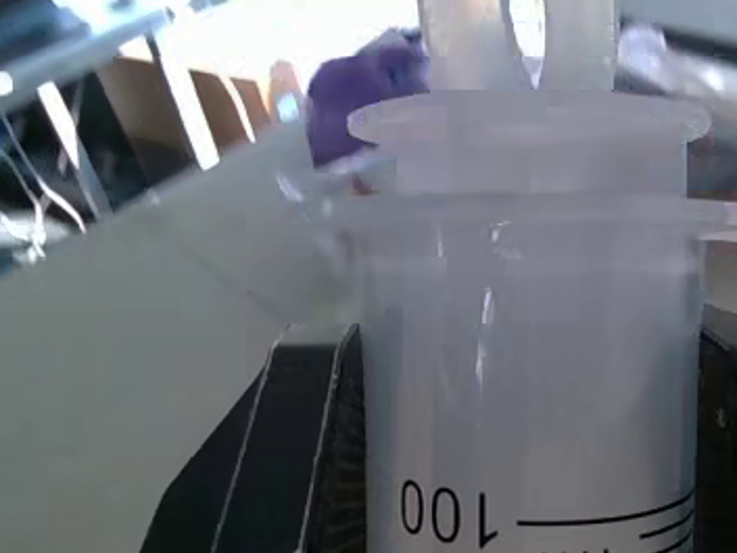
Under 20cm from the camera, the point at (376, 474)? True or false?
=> true
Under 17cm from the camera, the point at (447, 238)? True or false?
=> true
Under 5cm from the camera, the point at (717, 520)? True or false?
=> false
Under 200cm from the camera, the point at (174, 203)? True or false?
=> true
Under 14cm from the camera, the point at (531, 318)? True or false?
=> true
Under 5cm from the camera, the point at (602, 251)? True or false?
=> false
